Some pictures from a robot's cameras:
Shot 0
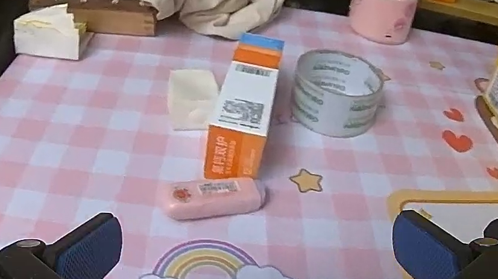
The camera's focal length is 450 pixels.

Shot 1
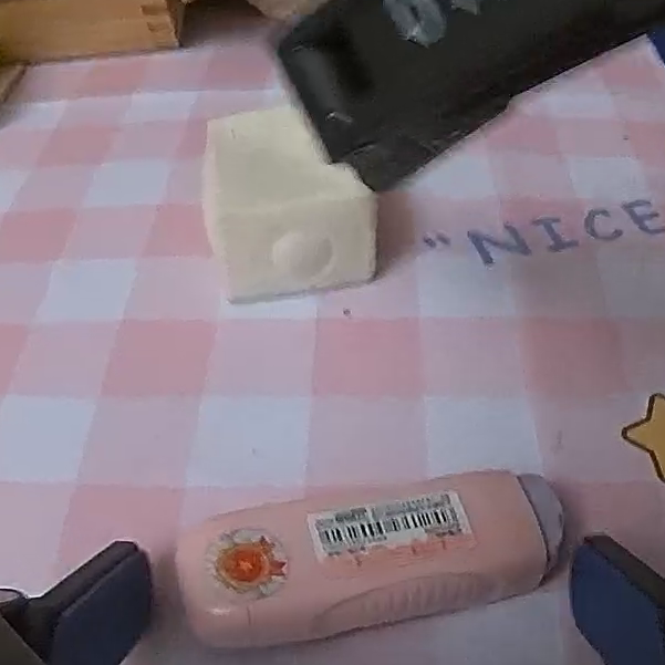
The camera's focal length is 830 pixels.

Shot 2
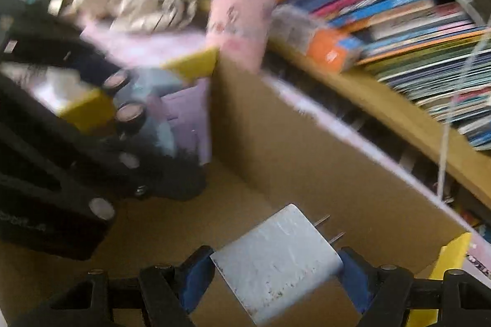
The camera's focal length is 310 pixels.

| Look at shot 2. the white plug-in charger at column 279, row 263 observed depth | 12.7 cm. |
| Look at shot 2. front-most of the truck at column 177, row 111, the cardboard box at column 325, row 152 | The truck. |
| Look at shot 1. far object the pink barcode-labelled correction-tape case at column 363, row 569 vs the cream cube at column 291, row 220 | The cream cube. |
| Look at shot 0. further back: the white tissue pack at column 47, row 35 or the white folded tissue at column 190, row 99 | The white tissue pack. |
